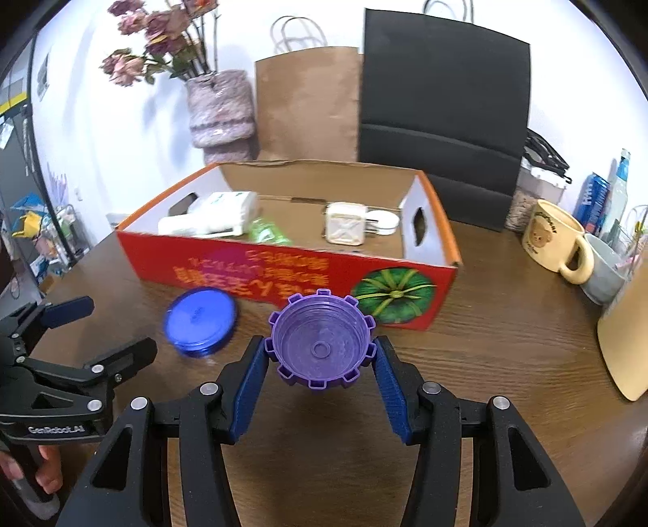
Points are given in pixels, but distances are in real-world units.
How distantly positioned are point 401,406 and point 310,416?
0.093 meters

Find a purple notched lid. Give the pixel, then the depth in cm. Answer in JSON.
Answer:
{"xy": [322, 343], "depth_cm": 12.0}

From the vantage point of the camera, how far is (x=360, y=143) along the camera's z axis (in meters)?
0.326

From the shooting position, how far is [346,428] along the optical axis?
134mm

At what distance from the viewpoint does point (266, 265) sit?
0.579 ft

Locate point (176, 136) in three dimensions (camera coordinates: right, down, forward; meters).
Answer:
(-0.391, -0.374, 0.515)

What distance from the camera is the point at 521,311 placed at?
7.80 inches

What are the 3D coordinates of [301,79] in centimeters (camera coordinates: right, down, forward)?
(-3.2, -32.9, 32.3)

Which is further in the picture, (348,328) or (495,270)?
(495,270)

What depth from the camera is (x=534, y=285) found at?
22.7 centimetres

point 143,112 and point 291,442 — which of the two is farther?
point 143,112

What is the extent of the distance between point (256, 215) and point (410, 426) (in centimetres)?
31.5

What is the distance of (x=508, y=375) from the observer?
147mm

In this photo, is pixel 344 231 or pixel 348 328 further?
pixel 344 231

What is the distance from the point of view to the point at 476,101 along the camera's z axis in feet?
0.742

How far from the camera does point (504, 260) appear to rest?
0.266 m

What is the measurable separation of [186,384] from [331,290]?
0.131m

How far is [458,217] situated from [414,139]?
0.449 ft

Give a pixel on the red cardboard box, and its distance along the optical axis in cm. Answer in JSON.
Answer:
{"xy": [284, 272], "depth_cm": 17.7}

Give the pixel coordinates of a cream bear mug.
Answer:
(557, 241)
